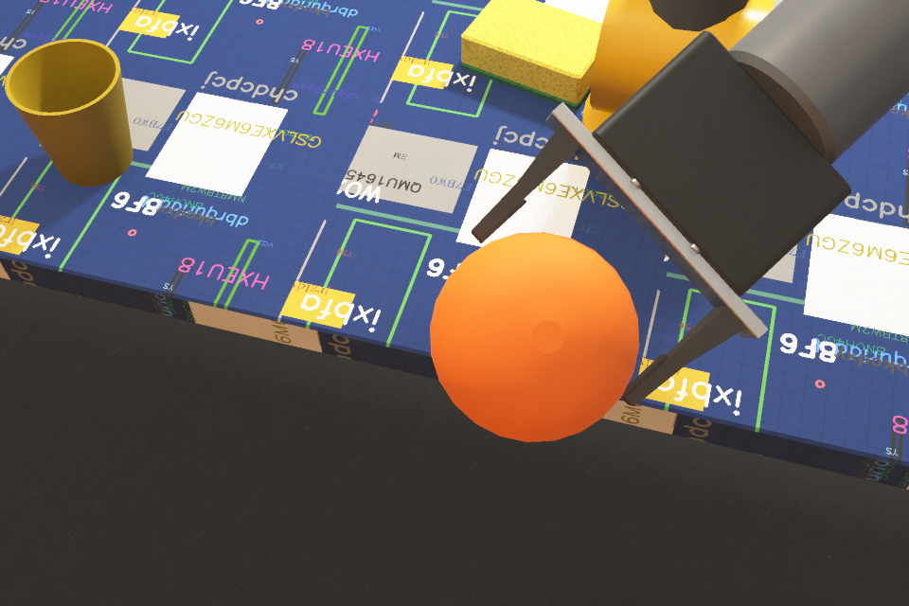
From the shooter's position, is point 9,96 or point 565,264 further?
point 9,96

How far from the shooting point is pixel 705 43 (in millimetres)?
422

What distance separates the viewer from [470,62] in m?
0.875

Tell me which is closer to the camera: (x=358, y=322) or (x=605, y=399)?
(x=605, y=399)

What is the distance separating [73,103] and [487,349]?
1.811 feet

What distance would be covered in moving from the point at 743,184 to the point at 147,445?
1.224 metres

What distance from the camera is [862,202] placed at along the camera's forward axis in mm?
794

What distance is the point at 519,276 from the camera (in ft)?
1.283

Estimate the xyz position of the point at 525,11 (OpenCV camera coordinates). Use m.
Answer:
(0.056, -0.232, 0.874)

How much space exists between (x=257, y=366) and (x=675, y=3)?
100.7cm

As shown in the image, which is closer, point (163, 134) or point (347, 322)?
point (347, 322)

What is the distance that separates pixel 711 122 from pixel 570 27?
0.464 m

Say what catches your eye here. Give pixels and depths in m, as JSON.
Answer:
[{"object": "cup", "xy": [82, 132], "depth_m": 0.764}]

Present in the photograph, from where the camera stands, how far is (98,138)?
2.549 ft

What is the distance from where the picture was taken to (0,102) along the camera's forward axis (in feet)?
2.866

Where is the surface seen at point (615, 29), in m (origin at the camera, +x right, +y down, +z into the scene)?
(0.106, -0.179, 0.719)

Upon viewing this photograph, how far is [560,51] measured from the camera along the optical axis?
0.845 metres

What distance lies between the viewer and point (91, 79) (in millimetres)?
811
